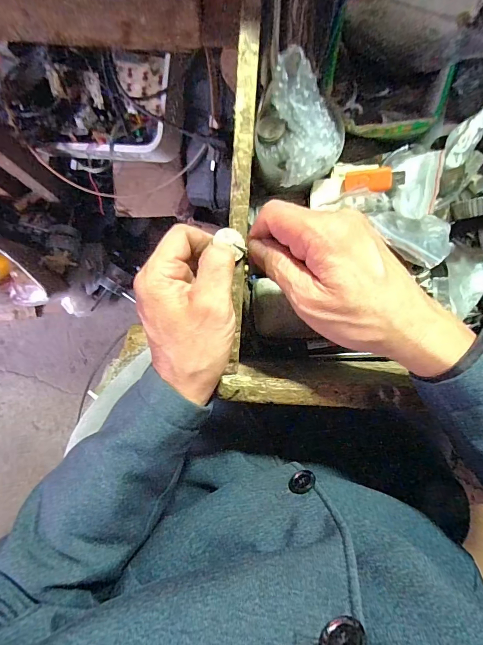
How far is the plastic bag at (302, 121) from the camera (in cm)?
30.1
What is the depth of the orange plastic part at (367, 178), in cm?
32.0
